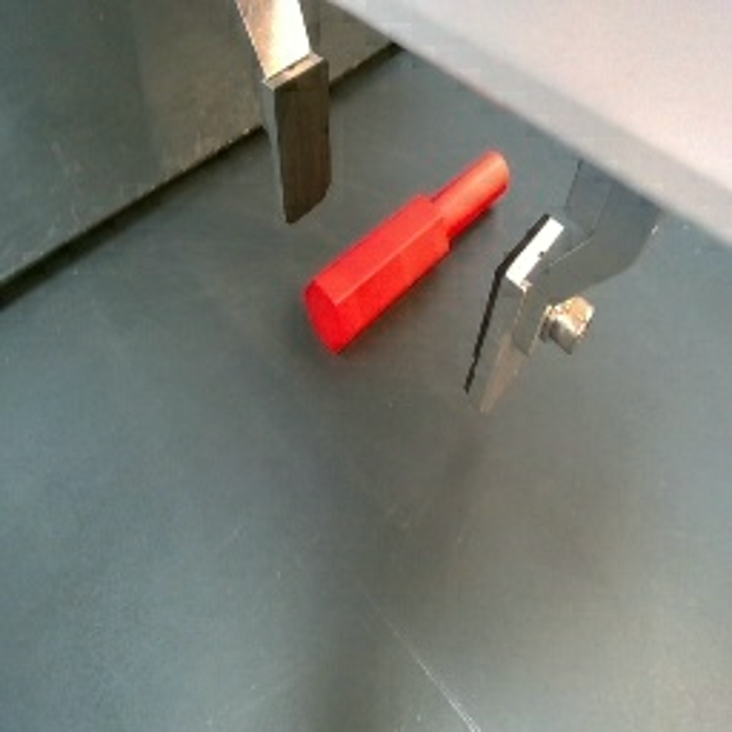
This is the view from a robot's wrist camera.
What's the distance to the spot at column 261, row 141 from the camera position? The spot at column 261, row 141 sits about 21.9 cm away.
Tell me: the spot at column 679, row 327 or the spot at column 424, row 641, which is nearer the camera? Going with the spot at column 424, row 641.
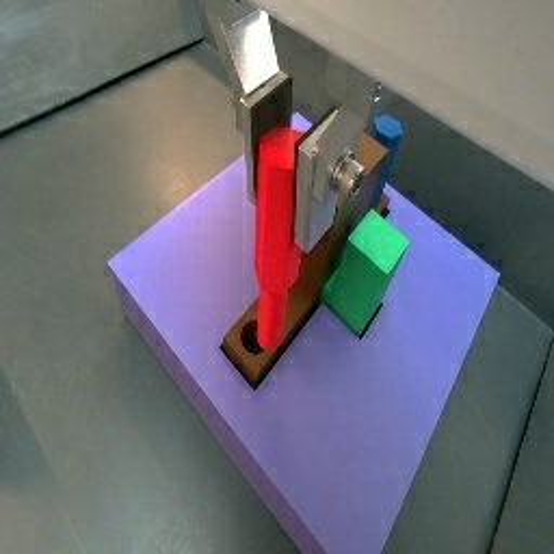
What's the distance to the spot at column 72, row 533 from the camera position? The spot at column 72, row 533 sits about 21.8 cm away.
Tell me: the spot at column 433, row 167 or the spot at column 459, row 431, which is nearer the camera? Going with the spot at column 459, row 431.
